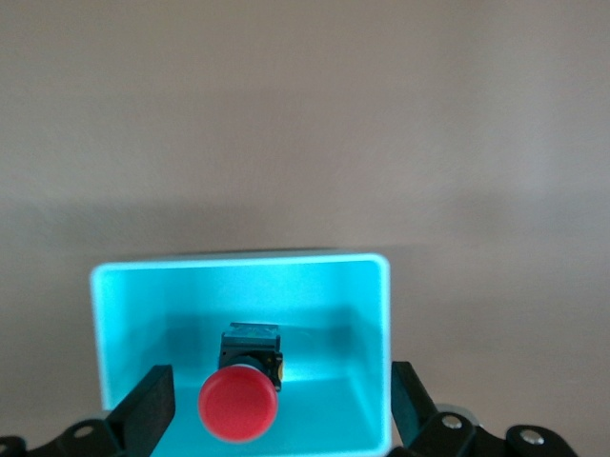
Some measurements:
### Is the red button less than 5 centimetres from where the fingers end?
Yes

